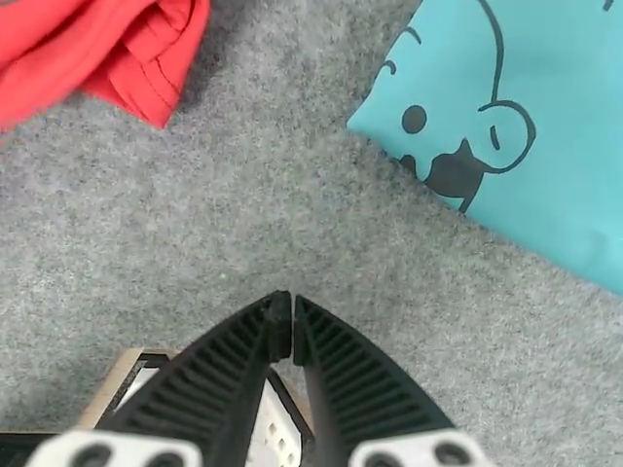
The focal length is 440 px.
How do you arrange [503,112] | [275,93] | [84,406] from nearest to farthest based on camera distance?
[503,112] → [275,93] → [84,406]

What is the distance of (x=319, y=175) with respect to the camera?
21.7cm

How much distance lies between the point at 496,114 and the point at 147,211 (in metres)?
0.163

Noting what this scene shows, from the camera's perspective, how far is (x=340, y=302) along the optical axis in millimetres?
235

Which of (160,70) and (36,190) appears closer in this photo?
(160,70)

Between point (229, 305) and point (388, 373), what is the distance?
0.146 metres

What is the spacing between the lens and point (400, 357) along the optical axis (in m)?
0.246

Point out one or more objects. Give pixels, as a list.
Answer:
- red T-shirt (108, 44)

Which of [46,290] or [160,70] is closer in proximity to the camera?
[160,70]

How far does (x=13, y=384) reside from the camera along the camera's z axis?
0.233 metres

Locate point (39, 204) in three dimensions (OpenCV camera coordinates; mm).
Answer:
(-135, -14, 211)

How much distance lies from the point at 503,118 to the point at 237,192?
0.405ft

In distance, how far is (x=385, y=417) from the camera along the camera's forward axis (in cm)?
8.5

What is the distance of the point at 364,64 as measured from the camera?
0.205m

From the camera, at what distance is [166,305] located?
227 mm

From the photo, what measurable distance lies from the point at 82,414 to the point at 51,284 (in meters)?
0.077

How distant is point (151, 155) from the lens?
20.9 cm

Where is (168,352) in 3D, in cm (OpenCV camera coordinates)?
(-8.1, 6.3, 23.3)
